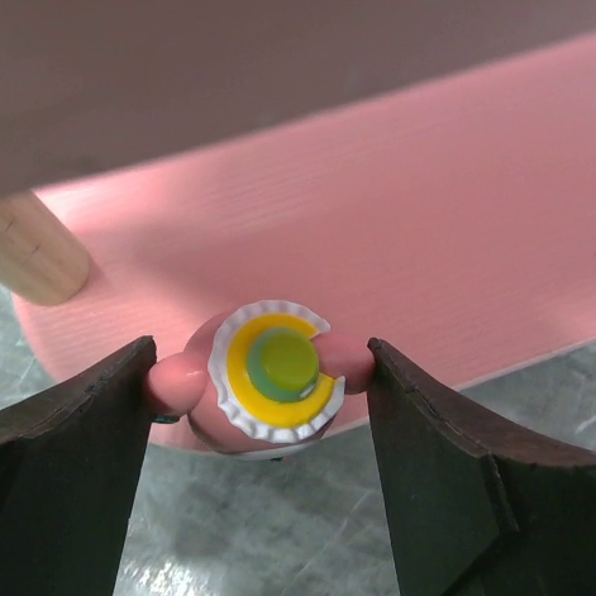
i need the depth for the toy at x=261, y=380 In this image, the depth of the toy at x=261, y=380 is roughly 110 mm.
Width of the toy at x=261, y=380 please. Side to side, the width of the toy at x=261, y=380 is about 38 mm.
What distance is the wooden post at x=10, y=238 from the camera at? In this image, the depth of the wooden post at x=10, y=238 is roughly 145 mm.
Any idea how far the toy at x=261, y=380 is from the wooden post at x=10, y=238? The straight-line distance between the toy at x=261, y=380 and the wooden post at x=10, y=238 is 90 mm.
